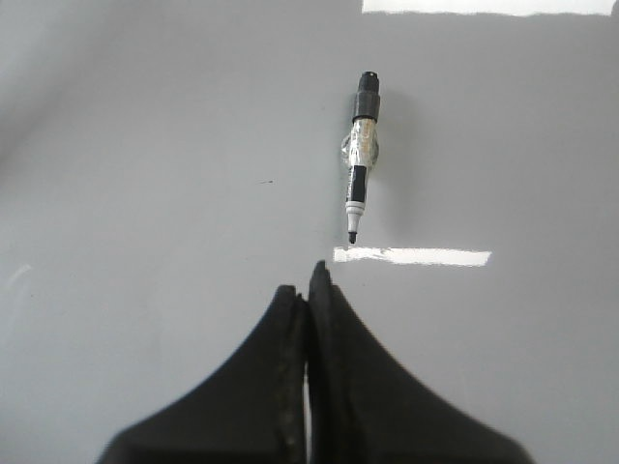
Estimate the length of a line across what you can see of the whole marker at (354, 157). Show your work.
Actual size ~ 2.8 cm
Opposite edges: (342, 157), (377, 158)
Size in the image = sqrt((377 - 342)**2 + (158 - 157)**2) = 35 px
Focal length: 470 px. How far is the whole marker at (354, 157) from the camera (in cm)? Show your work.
Distance from the camera = focal length * actual size / size in the image = 470 * 2.8 / 35 = 37.6 cm
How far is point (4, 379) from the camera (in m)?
0.348
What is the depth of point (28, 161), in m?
0.381
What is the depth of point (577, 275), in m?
0.368
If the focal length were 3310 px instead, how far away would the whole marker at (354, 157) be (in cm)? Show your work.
Distance from the camera = focal length * actual size / size in the image = 3310 * 2.8 / 35 = 264.8 cm
